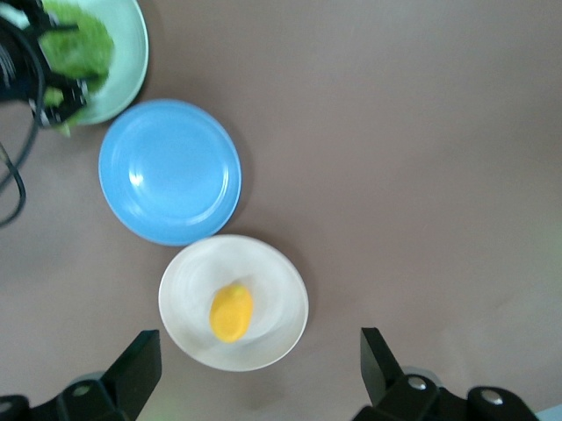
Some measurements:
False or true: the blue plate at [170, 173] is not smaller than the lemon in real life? True
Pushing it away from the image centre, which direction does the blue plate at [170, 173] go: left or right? Left
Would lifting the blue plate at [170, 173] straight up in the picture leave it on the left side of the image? Yes
